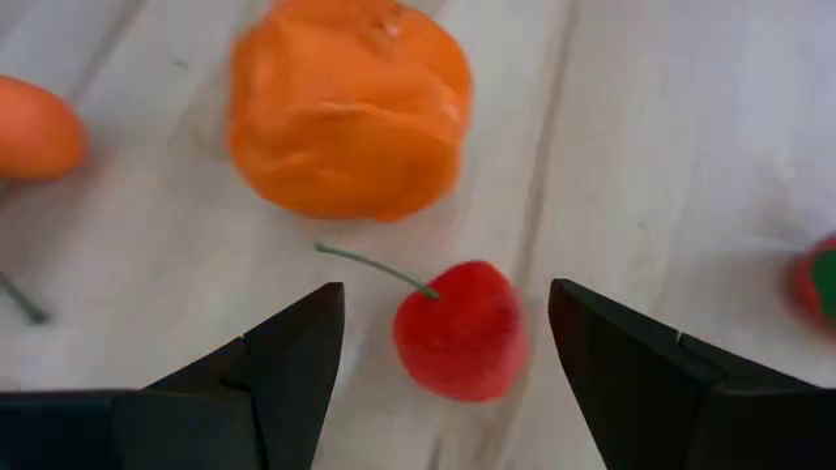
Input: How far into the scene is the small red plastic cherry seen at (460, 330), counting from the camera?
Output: Its depth is about 112 mm.
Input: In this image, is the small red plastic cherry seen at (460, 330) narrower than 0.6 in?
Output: Nope.
